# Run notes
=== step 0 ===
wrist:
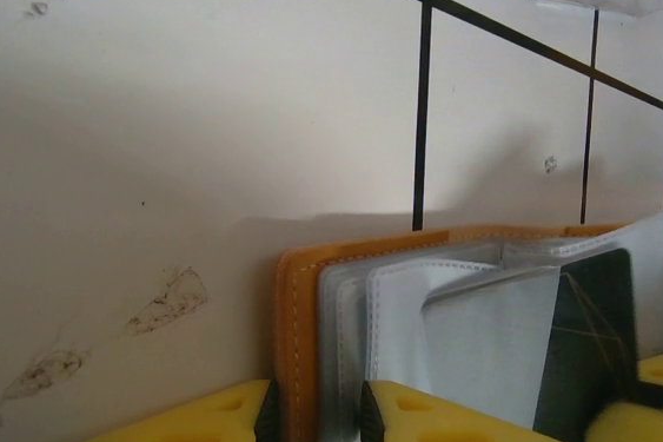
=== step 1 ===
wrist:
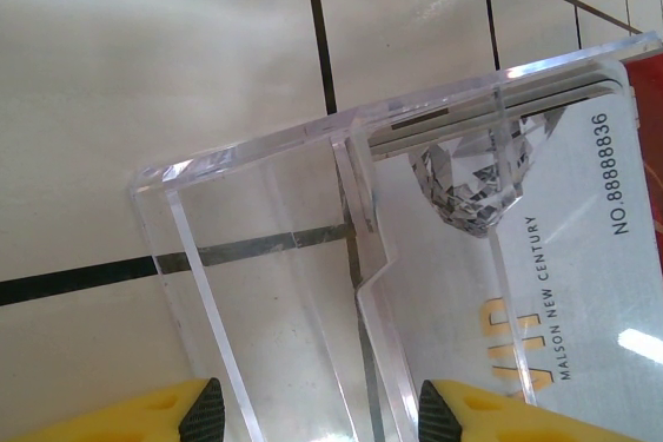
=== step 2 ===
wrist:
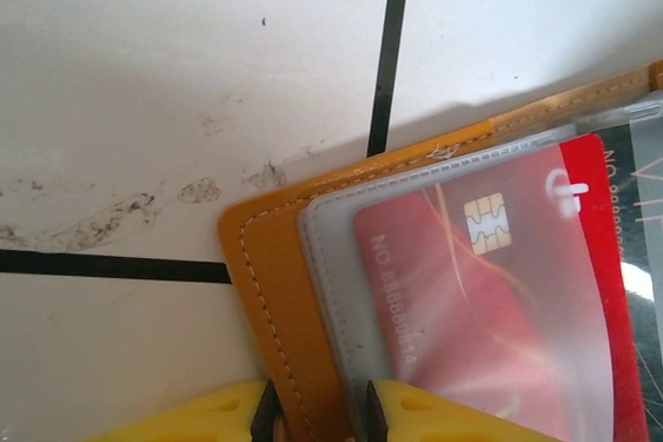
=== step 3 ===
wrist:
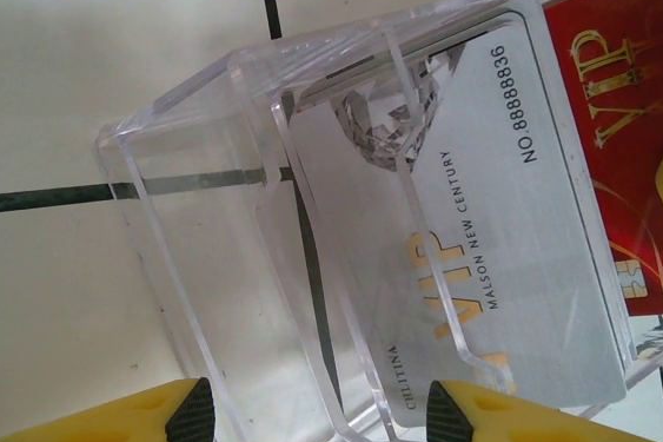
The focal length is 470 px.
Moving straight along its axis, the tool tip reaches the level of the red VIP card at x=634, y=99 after 2 inches.
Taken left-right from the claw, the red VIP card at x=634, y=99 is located 3 inches to the right.
